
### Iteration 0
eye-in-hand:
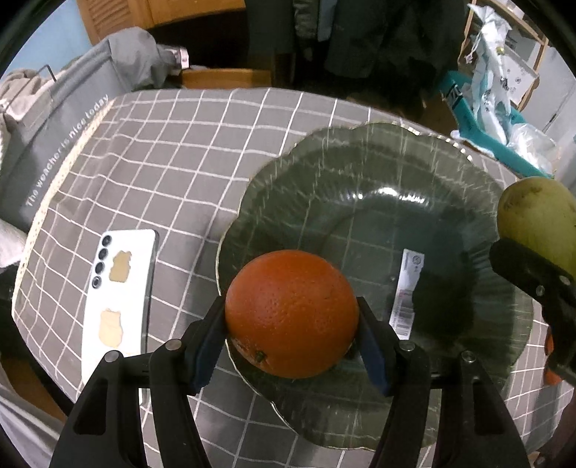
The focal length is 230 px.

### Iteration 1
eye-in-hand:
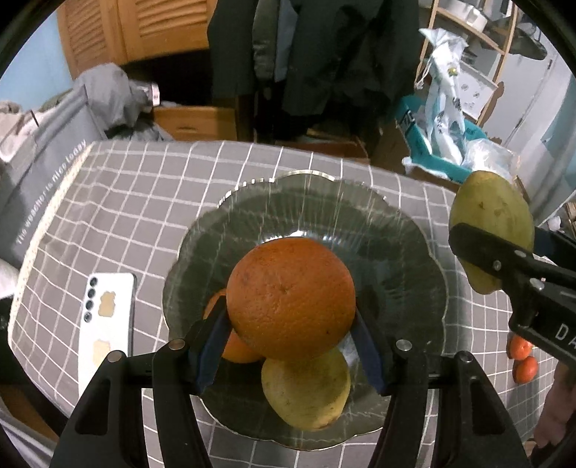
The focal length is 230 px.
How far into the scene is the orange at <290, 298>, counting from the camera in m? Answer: 0.087
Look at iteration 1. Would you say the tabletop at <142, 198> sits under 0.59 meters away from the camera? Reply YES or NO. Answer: YES.
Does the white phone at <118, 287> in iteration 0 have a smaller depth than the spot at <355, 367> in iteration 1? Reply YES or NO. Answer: YES.
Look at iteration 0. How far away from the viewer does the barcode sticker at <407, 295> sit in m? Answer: 0.158
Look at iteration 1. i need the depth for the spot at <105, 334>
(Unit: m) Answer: 0.160
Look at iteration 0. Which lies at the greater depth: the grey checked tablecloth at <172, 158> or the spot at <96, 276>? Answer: grey checked tablecloth at <172, 158>
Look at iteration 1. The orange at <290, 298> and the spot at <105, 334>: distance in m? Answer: 0.219
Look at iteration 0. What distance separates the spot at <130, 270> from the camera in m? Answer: 0.162
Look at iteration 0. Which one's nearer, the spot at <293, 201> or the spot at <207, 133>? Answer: spot at <293, 201>
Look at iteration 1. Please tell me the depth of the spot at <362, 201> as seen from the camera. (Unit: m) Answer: 0.218
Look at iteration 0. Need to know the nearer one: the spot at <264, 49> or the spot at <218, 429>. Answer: spot at <218, 429>
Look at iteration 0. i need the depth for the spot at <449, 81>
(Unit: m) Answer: 0.332
